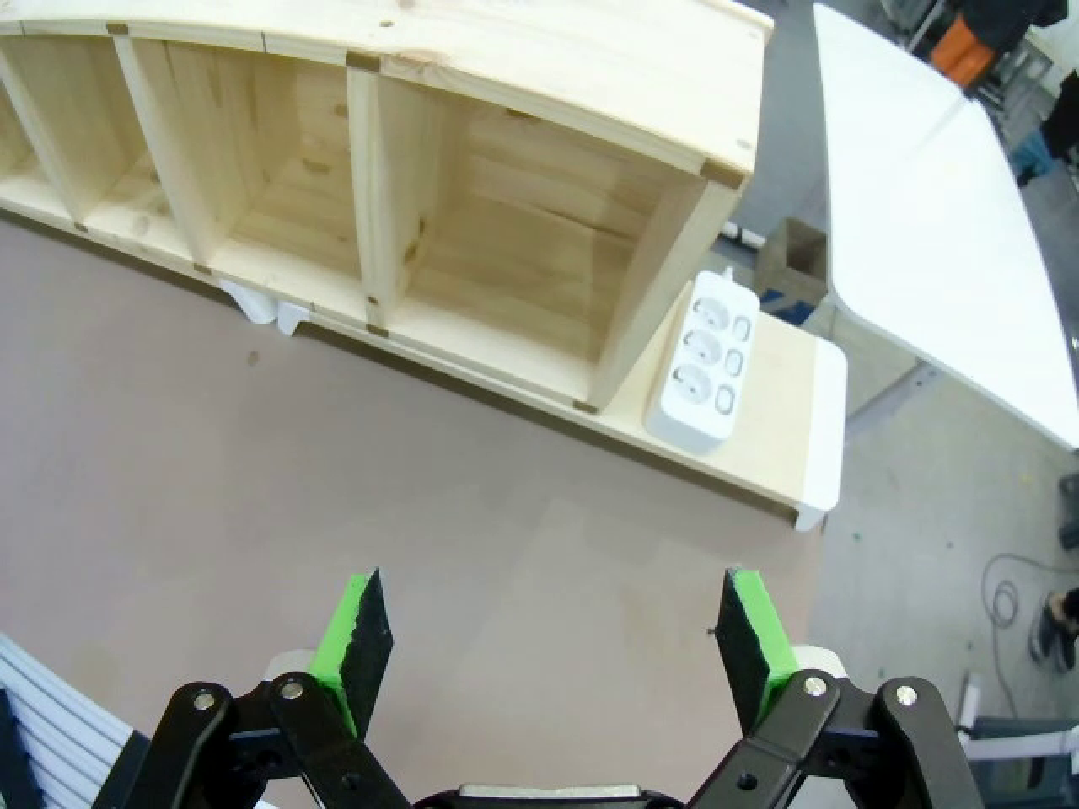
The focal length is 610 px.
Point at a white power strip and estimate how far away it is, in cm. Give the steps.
Location: (707, 358)
Endpoints: (673, 347), (746, 374)
Size in the image = √((746 − 673)² + (374 − 347)²) = 78 px
Actual size ≈ 7.1 cm
Depth = focal length × actual size / size in the image = 610 × 7.1 / 78 = 55.5 cm
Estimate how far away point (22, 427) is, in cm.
45.9
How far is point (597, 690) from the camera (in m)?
0.475
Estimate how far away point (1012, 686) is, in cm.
146.9
